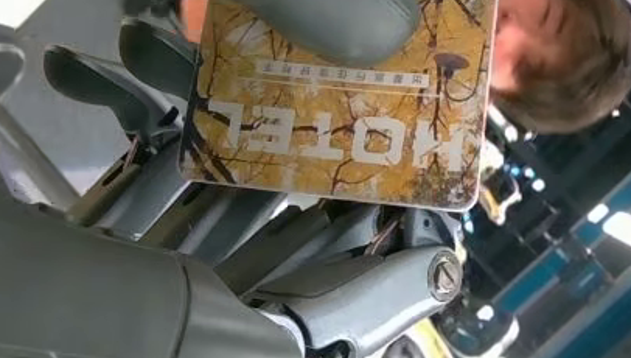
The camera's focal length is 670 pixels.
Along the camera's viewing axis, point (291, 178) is 4.8 inches out.
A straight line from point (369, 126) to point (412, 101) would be 0.4 inches long.
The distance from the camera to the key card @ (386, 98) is 4.7 inches.
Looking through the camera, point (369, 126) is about 4.7 inches away.
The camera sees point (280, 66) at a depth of 4.8 inches.
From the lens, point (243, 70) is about 4.8 inches away.
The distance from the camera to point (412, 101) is 4.6 inches.
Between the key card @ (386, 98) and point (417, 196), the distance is 0.7 inches.
